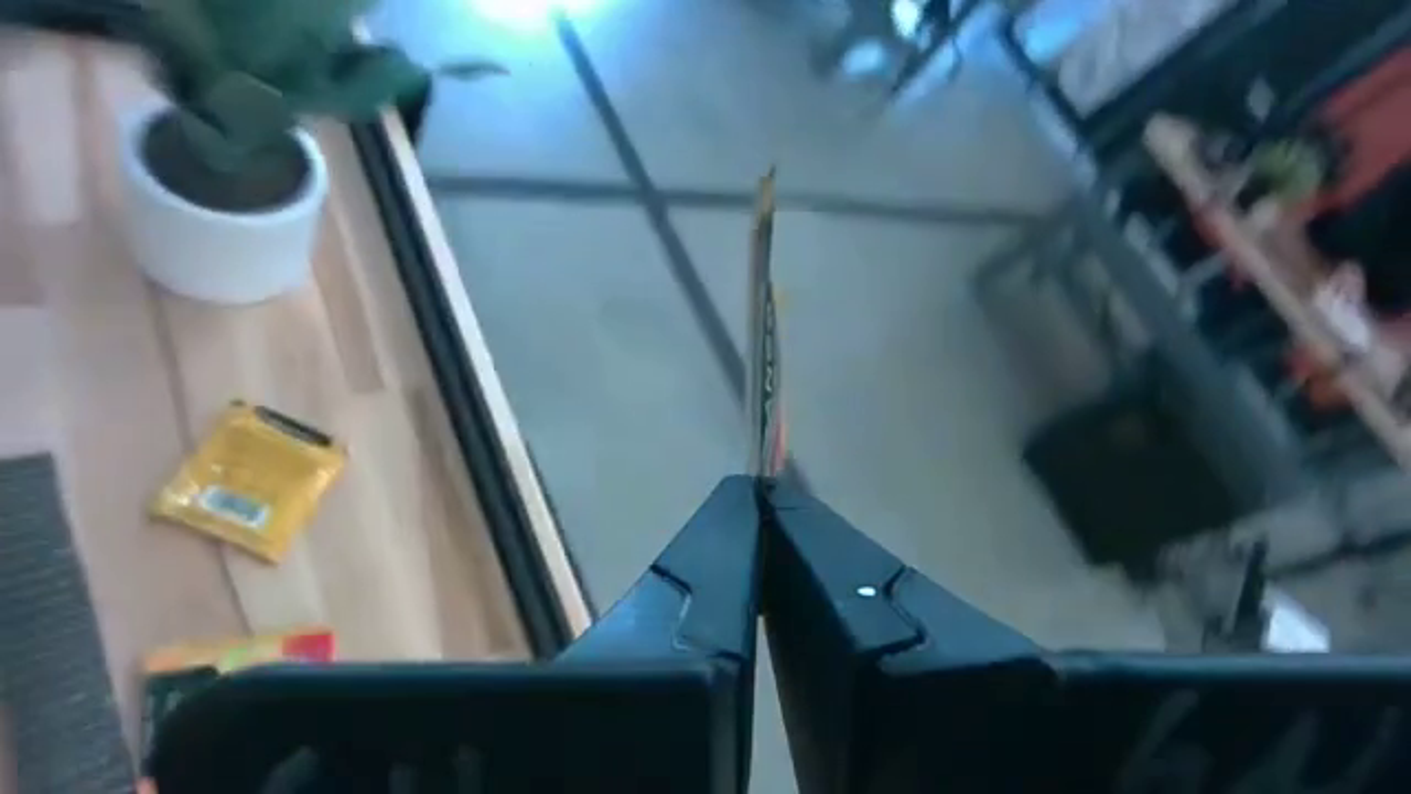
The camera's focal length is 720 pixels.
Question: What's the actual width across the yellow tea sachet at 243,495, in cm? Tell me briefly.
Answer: Just about 6.5 cm.

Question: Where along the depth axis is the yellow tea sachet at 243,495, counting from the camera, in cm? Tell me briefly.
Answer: 36.7 cm, roughly.

